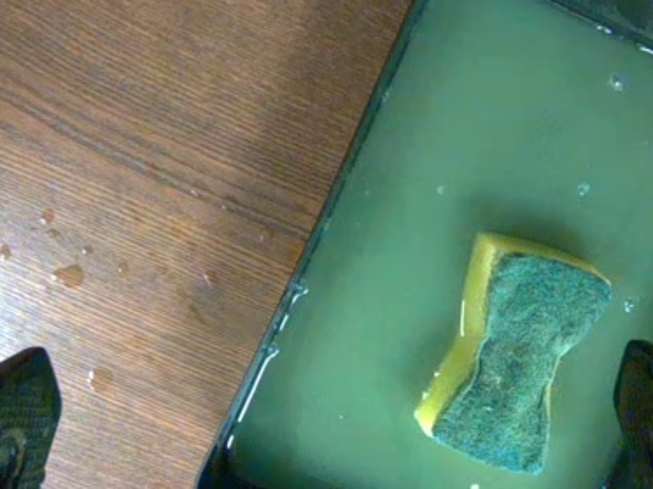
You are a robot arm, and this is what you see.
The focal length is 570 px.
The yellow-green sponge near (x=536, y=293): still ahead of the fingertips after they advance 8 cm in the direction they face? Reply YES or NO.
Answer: YES
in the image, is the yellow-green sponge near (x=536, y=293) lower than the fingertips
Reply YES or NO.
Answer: NO.
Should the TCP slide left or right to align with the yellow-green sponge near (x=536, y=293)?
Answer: Right for the yellow-green sponge near (x=536, y=293).
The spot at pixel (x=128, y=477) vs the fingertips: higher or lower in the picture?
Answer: The spot at pixel (x=128, y=477) is lower in the picture.
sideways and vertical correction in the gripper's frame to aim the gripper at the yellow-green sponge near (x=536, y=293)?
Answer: The gripper should go 8.2 cm right and 7.8 cm down.
